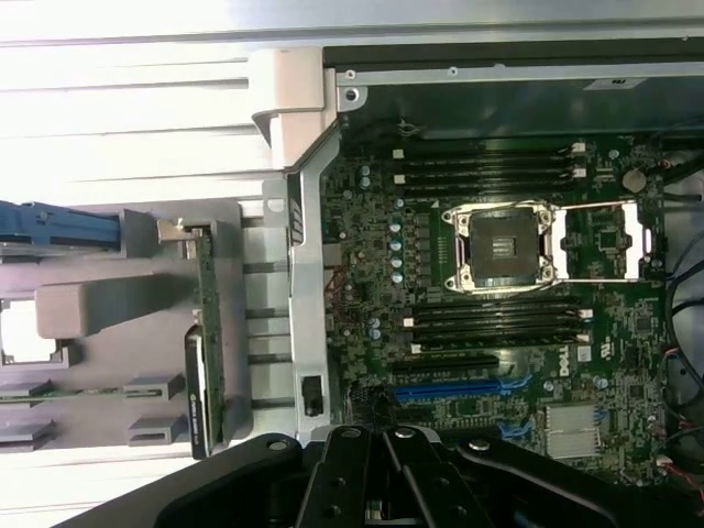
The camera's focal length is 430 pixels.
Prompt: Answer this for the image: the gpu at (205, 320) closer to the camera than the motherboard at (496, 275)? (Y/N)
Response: Y.

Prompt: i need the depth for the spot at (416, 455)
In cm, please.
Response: 9.7 cm.

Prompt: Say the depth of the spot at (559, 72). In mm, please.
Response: 212 mm.

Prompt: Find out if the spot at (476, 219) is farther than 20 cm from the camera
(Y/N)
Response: Y.

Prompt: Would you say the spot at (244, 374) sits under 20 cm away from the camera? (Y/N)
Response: N.

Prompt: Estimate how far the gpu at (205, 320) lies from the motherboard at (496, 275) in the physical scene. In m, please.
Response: 0.233 m.

